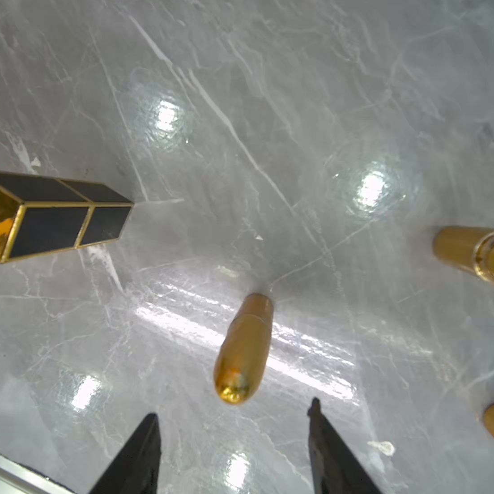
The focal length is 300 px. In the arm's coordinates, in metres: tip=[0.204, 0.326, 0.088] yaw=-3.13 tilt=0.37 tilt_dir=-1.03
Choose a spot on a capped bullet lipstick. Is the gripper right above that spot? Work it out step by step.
Capped bullet lipstick: pixel (242, 348)
Spot straight below the gripper: (262, 334)
Gap right in the picture ≈ -0.002 m
Gap up in the picture ≈ 0.018 m, ignoring height (the point only appears below the landing spot because of the viewpoint)
Picture right, in the arm's axes = (cos(yaw), sin(yaw)) = (cos(-3.13), sin(-3.13)) = (-1.000, -0.012)
Picture up, in the arm's axes = (-sin(yaw), cos(yaw)) = (0.012, -1.000)
Move = gap right * picture right + gap up * picture up = -0.002 * (-1.000, -0.012) + 0.018 * (0.012, -1.000) = (0.002, -0.018) m
Target = tip + move = (0.204, 0.326) + (0.002, -0.018) = (0.206, 0.308) m
Length of the move = sqrt(0.002^2 + (-0.018)^2) = 0.018 m
Lined up (within 0.02 m)? 0.018 < 0.02, so yes
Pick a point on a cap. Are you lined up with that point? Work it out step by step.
Cap: pixel (46, 225)
Spot straight below the gripper: (262, 334)
Gap right in the picture ≈ -0.076 m
Gap up in the picture ≈ 0.058 m
Picture right, in the arm's axes = (cos(yaw), sin(yaw)) = (cos(-3.13), sin(-3.13)) = (-1.000, -0.012)
Picture up, in the arm's axes = (-sin(yaw), cos(yaw)) = (0.012, -1.000)
Move = gap right * picture right + gap up * picture up = -0.076 * (-1.000, -0.012) + 0.058 * (0.012, -1.000) = (0.077, -0.057) m
Target = tip + move = (0.204, 0.326) + (0.077, -0.057) = (0.281, 0.269) m
Length of the move = sqrt(0.077^2 + (-0.057)^2) = 0.096 m
Lined up (within 0.02 m)? 0.096 >= 0.02, so no
